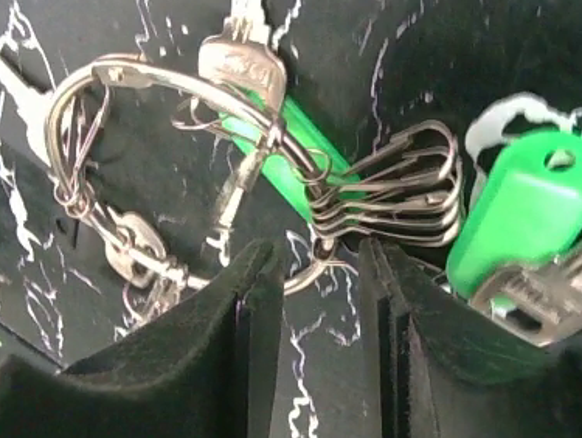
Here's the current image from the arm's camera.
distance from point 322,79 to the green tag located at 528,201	2.1 in
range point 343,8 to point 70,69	3.8 in
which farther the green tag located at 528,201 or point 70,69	point 70,69
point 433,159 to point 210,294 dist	2.2 in
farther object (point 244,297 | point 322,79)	point 322,79
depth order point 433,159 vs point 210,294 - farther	point 433,159
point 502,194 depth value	4.6 in
